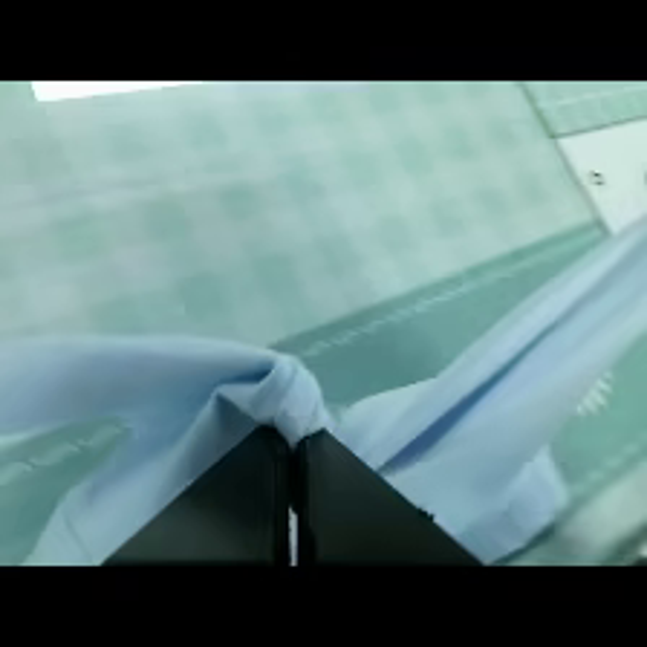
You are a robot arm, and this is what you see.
Operator: From this vantage point, how far off is the point at x=582, y=249 in centimetres?
Robot: Approx. 83.1 cm
Operator: Say the depth of the point at x=538, y=229. (Unit: centimetres)
Robot: Approx. 80.9 cm
Operator: Determine whether the point at x=119, y=232 or the point at x=420, y=301 is closer to the camera.
Robot: The point at x=119, y=232
Operator: Measure the point at x=241, y=324 to the point at x=582, y=249, straight line. (Unit: centimetres)
Robot: Approx. 46.4 cm
Operator: Distance between the point at x=194, y=180 and the point at x=538, y=229 please
(Unit: centimetres)
Robot: Approx. 41.5 cm
Operator: what is distance of the point at x=96, y=183 to the camera
(Unit: centimetres)
Robot: Approx. 58.4 cm
Operator: Q: distance between the point at x=420, y=301 and the point at x=96, y=183 in centimetres?
Robot: Approx. 32.4 cm
